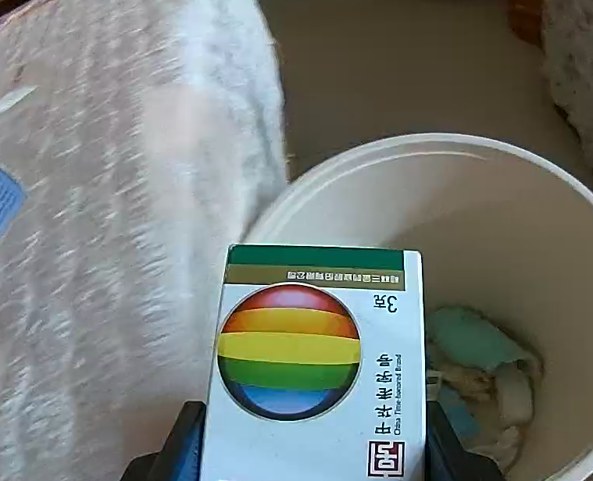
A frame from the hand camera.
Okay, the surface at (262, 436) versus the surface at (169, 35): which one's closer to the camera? the surface at (262, 436)
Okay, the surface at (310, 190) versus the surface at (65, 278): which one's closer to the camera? the surface at (65, 278)
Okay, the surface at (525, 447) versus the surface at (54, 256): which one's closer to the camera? the surface at (54, 256)
